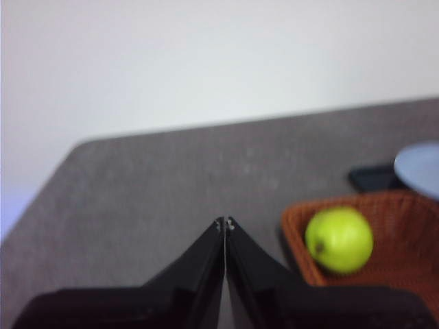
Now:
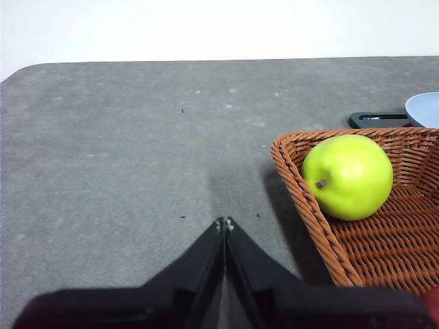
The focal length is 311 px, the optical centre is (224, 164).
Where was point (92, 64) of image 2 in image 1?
[132, 136]
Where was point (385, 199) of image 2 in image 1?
[367, 256]
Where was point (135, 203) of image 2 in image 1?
hidden
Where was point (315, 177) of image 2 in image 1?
[314, 242]
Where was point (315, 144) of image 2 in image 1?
[315, 211]
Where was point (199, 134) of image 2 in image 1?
[225, 199]
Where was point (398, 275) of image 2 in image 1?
hidden
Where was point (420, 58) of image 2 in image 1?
[416, 103]
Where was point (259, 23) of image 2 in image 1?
[268, 90]
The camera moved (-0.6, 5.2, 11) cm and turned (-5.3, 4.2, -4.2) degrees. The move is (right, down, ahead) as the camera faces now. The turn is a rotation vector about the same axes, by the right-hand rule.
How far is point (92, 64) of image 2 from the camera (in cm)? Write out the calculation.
In image 1: (132, 136)
Lens distortion: small
Corrected for the turn = (132, 136) rotated by (5.3, -4.2, 4.2) degrees = (109, 98)
Disparity in y = 98 - 64 = 34 px
Pixels from centre = 98 - 164 = -66 px
Depth = (focal length × move down - pixels from centre × move ahead) / disparity = (311 × 5.2 - (-66) × 11) / 34 = (1617.2 - (-726)) / 34 = 2343.2 / 34 = 68.9 cm
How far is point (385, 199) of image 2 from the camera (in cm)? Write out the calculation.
In image 1: (367, 256)
Lens distortion: small
Corrected for the turn = (367, 256) rotated by (5.3, -4.2, 4.2) degrees = (332, 232)
Disparity in x = 332 - 385 = -53 px
Pixels from centre = 332 - 224 = 108 px
Depth = (focal length × move right - pixels from centre × move ahead) / disparity = (311 × (-0.6) - 108 × 11) / (-53) = (-186.6 - 1188) / (-53) = -1374.6 / (-53) = 25.9 cm
